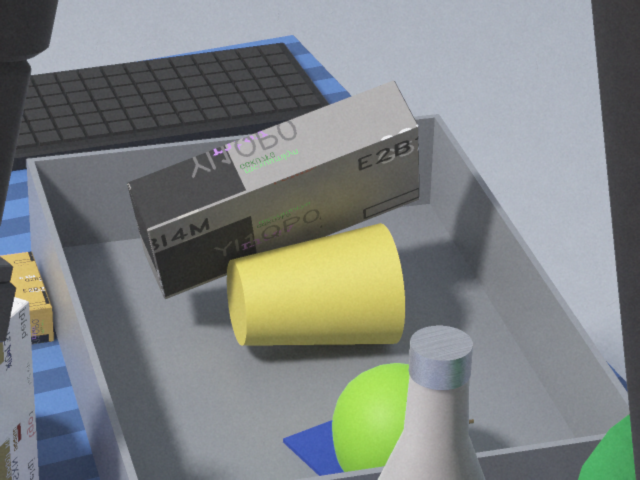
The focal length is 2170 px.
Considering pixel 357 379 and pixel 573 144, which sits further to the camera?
pixel 573 144

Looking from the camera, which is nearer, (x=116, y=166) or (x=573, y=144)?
(x=116, y=166)

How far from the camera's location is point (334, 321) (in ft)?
4.583

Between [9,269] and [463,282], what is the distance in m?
0.857

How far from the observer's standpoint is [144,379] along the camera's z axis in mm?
1405

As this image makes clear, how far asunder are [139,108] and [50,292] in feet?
0.915

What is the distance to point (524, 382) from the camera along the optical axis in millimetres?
1411

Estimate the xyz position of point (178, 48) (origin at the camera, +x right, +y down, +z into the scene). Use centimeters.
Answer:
(-21.6, -29.2, 331.9)

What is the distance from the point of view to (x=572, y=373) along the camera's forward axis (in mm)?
1352

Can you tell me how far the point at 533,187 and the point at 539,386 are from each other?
1582 millimetres

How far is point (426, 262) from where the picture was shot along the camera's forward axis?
1536 mm

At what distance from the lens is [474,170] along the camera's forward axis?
150.4 centimetres

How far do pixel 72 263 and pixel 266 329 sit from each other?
0.644ft

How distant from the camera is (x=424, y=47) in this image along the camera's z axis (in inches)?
131.51

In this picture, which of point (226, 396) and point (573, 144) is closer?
point (226, 396)

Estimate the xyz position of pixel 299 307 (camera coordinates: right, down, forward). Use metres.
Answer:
(-0.013, 0.043, 1.389)

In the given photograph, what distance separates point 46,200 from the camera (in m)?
1.456
